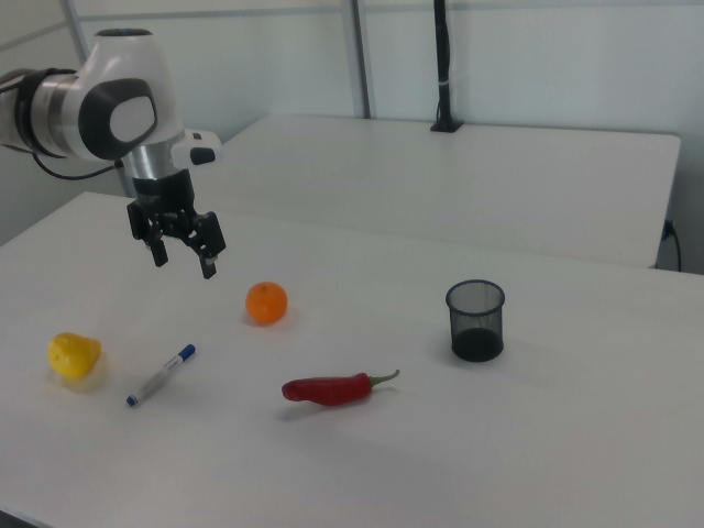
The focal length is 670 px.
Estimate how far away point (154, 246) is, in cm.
99.7
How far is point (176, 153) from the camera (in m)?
0.870
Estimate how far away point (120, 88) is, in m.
0.766
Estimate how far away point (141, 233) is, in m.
0.992
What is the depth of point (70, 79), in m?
0.766
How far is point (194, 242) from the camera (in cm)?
94.2
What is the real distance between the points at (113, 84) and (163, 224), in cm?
24.2
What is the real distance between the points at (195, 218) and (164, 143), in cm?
11.6
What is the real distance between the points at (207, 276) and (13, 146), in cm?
30.4
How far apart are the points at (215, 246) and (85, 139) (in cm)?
24.9
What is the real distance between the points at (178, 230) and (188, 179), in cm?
7.2
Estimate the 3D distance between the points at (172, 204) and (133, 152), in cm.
8.7
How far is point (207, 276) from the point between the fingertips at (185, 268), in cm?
5.1
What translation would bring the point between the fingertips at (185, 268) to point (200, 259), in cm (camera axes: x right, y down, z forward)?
3.4, -1.5, -4.7
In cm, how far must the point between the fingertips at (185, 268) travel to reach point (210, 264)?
6.1
